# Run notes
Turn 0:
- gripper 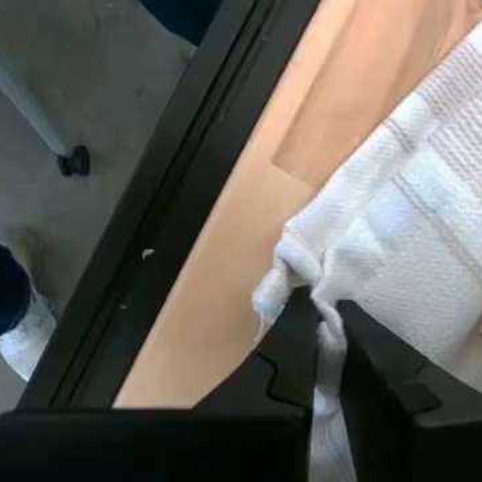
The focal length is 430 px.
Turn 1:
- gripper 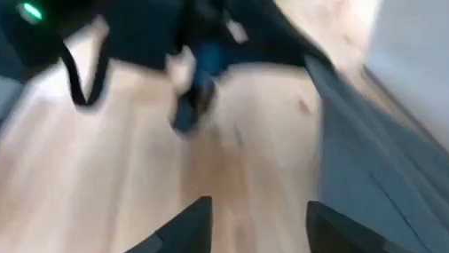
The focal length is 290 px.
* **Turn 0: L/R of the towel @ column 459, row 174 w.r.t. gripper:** right
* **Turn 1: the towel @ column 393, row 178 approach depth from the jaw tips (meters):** 0.11
